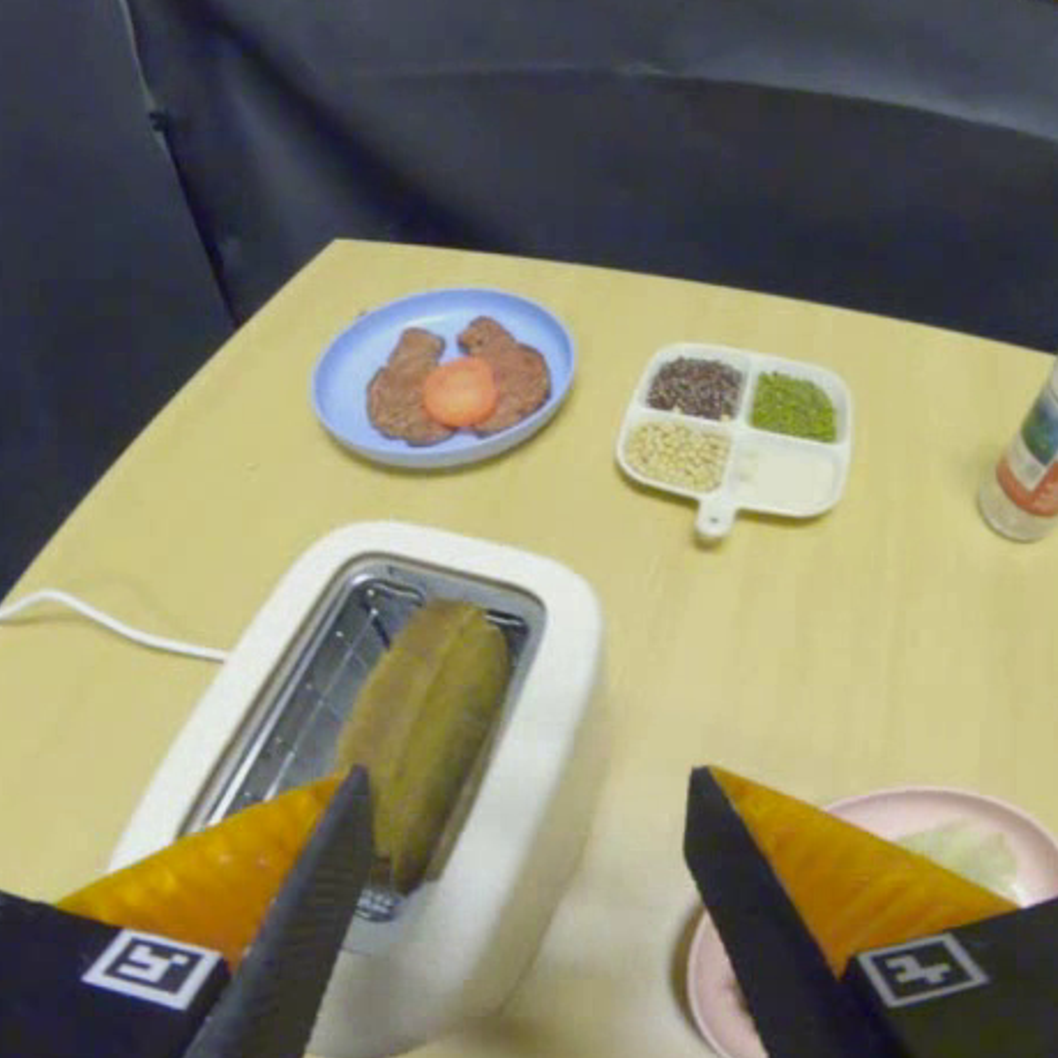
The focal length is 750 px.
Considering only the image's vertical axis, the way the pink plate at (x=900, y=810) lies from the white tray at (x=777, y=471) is down.
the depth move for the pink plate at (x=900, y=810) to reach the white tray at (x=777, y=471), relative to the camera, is farther
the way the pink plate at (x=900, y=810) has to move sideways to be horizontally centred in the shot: left.
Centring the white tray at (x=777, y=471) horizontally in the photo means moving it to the left.
